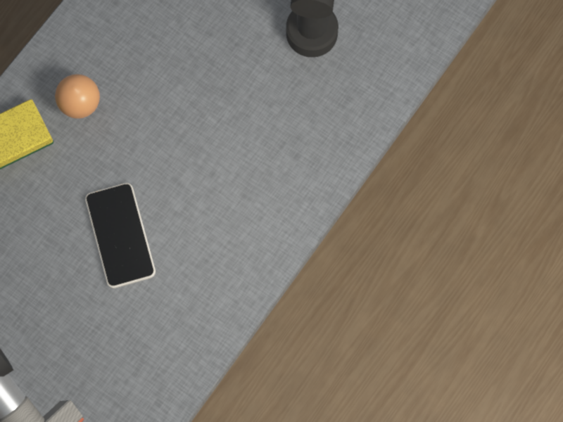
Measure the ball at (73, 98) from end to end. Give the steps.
Actual size ≈ 6.5 cm
Opposite edges: (59, 108), (95, 84)
Size in the image = √((95 − 59)² + (108 − 84)²) = 43 px
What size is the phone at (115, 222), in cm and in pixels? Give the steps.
Actual size ≈ 15.2 cm
Opposite edges: (106, 187), (132, 282)
Size in the image = √((132 − 106)² + (282 − 187)²) = 98 px
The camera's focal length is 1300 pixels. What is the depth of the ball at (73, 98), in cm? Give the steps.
Distance from the camera = focal length × actual size ÷ size in the image = 1300 × 6.5 ÷ 43 = 196.5 cm
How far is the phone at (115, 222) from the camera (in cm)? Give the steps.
Distance from the camera = focal length × actual size ÷ size in the image = 1300 × 15.2 ÷ 98 = 201.6 cm
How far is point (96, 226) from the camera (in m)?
1.927
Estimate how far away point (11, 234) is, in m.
1.932
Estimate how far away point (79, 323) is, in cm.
189.4
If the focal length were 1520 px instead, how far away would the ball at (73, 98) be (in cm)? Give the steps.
Distance from the camera = focal length × actual size ÷ size in the image = 1520 × 6.5 ÷ 43 = 229.8 cm
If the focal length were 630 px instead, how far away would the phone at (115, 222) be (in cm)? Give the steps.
Distance from the camera = focal length × actual size ÷ size in the image = 630 × 15.2 ÷ 98 = 97.7 cm
